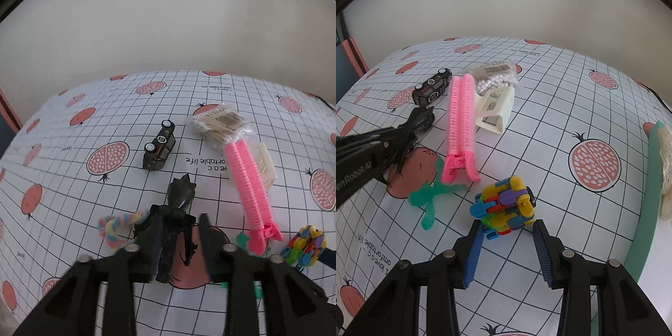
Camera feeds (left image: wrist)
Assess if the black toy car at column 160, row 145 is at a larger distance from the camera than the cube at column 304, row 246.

yes

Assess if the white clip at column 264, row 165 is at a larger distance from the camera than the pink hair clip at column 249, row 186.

yes

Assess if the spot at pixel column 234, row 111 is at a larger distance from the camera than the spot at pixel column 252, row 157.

yes

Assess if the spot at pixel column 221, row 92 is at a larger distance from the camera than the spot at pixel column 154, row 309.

yes

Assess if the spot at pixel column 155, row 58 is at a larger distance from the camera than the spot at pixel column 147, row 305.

yes

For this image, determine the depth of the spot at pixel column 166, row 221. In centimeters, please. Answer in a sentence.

The spot at pixel column 166, row 221 sits 12.4 centimeters from the camera.

